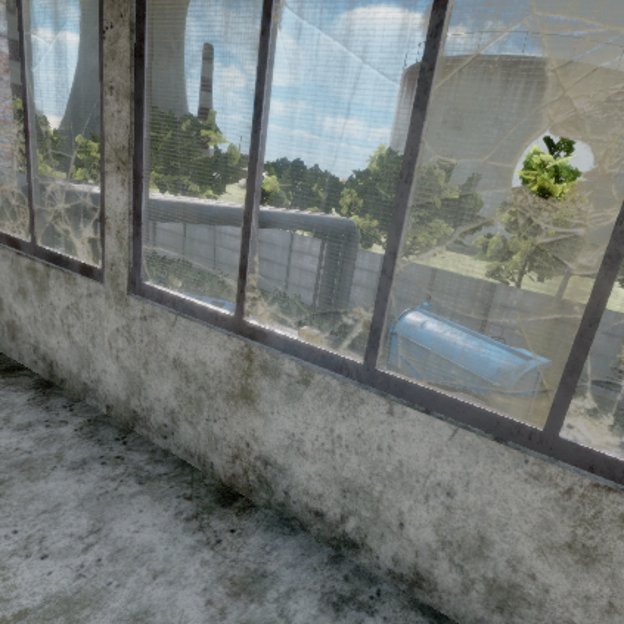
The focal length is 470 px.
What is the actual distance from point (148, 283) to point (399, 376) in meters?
1.51

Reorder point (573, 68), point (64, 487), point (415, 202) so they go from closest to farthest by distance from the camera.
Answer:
point (64, 487), point (415, 202), point (573, 68)

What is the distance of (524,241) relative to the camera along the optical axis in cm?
2684

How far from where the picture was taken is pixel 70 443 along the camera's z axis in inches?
104

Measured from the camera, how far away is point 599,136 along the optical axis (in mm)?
74935

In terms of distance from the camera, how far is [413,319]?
16553mm

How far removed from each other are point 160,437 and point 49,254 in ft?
4.49

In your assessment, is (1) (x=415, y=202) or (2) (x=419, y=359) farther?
(1) (x=415, y=202)

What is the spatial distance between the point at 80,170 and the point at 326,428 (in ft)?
137

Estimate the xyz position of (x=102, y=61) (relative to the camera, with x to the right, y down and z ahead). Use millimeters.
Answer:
(-1003, -1200, 2594)

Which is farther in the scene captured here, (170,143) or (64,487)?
(170,143)

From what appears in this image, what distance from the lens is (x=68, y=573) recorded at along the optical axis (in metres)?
1.78

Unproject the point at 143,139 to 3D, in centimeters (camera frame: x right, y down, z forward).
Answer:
(-79, -81, 249)

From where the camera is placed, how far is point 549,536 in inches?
57.9

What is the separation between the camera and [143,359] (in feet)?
8.82

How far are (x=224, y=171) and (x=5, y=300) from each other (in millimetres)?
31042

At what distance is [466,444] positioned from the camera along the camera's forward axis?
1.62 meters

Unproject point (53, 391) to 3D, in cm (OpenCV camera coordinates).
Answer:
(-166, 54, 320)

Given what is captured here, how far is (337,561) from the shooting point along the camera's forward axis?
1.97 metres

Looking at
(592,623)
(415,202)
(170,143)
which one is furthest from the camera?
(170,143)

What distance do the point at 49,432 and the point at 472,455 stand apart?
7.60 feet

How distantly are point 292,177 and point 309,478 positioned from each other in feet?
108

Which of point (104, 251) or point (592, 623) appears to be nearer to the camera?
point (592, 623)
